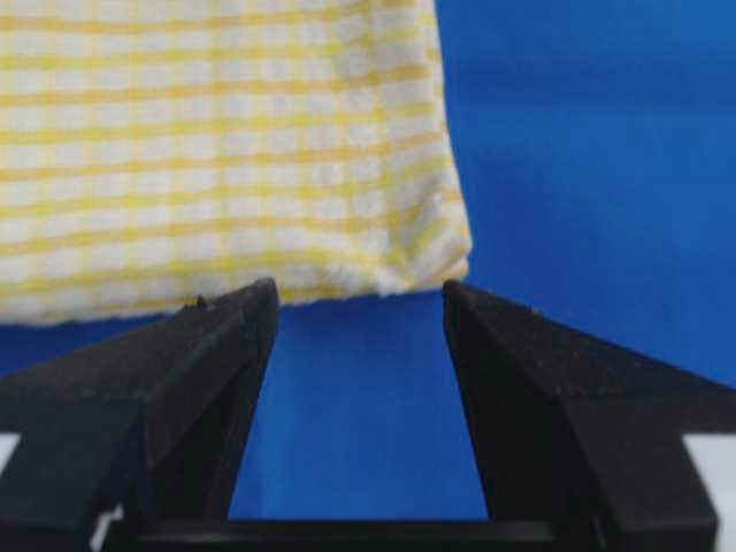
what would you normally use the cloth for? wiping or drying things
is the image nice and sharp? no, it's a bit soft and blurry.
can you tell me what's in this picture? a white cloth with a yellow checked pattern lies on a blue surface, with the two black fingers of a gripper in front of it.
Find the distance between the yellow towel located at (220, 151) and the camera. Report lengths in cm. Roughly is fine. 24
